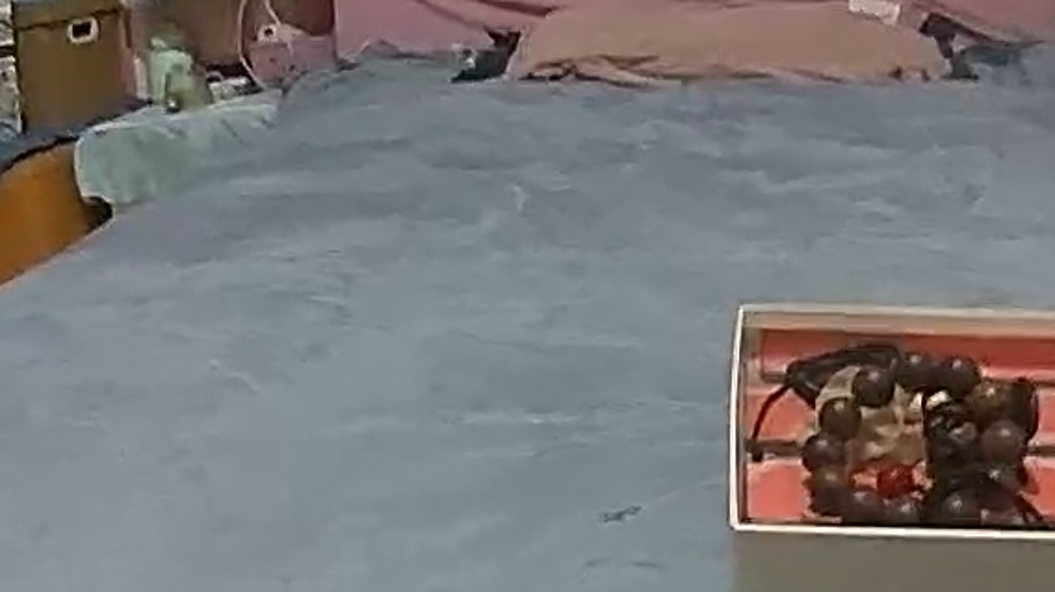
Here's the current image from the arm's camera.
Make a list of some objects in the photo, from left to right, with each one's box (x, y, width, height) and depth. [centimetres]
1. pink pillow: [507, 0, 440, 84]; 168.3 cm
2. brown beaded bracelet: [750, 341, 298, 188]; 48.6 cm

